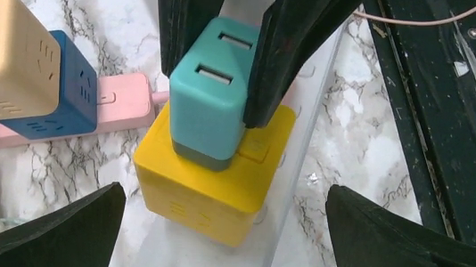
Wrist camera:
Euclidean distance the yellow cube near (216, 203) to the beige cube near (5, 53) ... 14.1 cm
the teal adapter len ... 5.6 cm
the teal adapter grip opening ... 2.4 cm
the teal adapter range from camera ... 11.1 cm
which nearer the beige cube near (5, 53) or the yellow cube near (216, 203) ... the yellow cube
